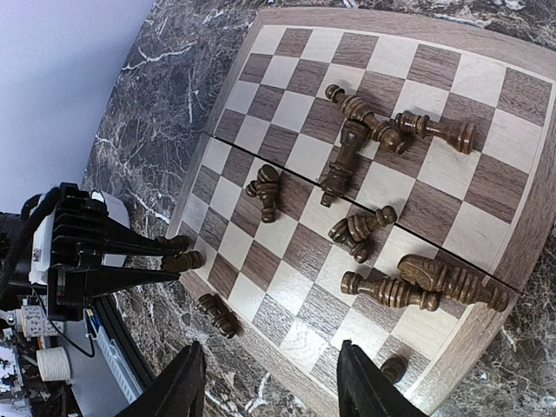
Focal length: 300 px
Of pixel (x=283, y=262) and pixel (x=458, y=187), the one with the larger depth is pixel (x=283, y=262).
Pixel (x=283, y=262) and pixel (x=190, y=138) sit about 8.1 inches from each other.
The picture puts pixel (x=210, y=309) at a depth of 9.4 inches.
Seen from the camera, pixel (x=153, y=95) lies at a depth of 16.6 inches.
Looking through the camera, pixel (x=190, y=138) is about 13.4 inches away.
